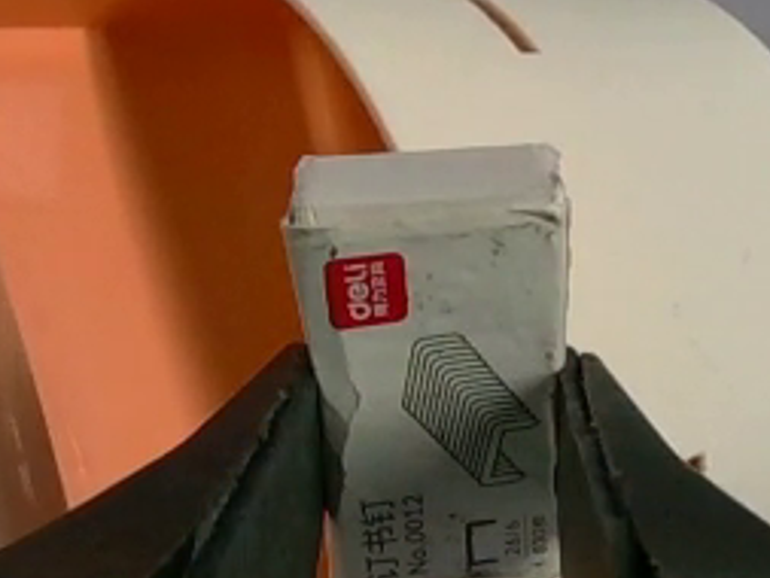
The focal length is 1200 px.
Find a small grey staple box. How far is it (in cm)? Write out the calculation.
Position in the image: (424, 260)
Opposite edges: (316, 385), (562, 367)
Apparent span = sqrt((562 - 316)**2 + (385 - 367)**2) = 247 px
Physical span ~ 2.8 cm
Depth = focal length * physical span / apparent span = 1200 * 2.8 / 247 = 13.6 cm
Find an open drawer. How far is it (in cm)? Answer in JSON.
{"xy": [129, 199], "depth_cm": 25.9}
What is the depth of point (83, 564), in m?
0.08
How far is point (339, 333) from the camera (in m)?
0.13
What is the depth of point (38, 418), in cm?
15.8
